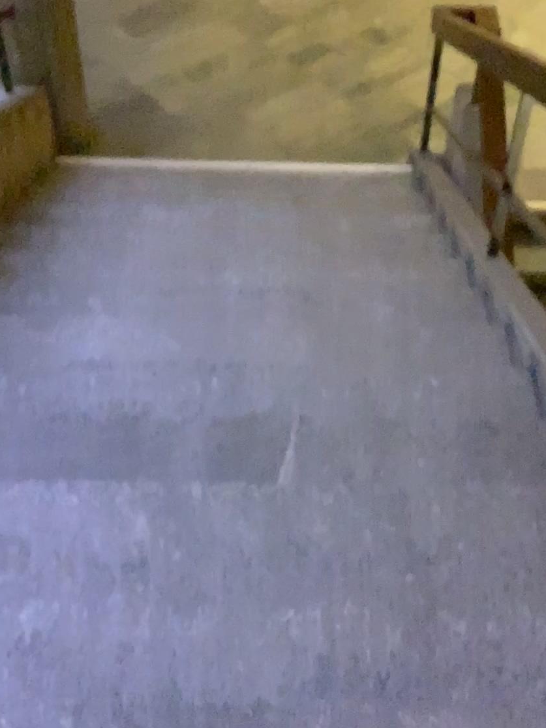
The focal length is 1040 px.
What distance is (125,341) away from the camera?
309 centimetres

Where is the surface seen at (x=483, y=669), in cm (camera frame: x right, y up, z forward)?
(36, -52, 178)

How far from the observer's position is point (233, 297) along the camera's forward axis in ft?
11.2

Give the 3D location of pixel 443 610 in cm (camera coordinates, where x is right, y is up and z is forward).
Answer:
(32, -46, 197)

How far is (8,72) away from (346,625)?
364 cm

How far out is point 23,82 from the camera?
486 cm

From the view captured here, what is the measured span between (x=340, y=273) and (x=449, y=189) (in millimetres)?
1086

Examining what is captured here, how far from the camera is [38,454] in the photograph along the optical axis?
8.26ft

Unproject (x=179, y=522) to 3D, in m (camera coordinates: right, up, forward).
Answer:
(-0.20, -0.33, 2.22)

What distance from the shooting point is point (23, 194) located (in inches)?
179

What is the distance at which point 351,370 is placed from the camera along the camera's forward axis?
117 inches

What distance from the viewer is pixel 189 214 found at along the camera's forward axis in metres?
4.26

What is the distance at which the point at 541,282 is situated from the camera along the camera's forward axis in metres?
3.22

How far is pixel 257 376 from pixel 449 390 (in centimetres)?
53

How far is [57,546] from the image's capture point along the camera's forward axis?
6.88 ft
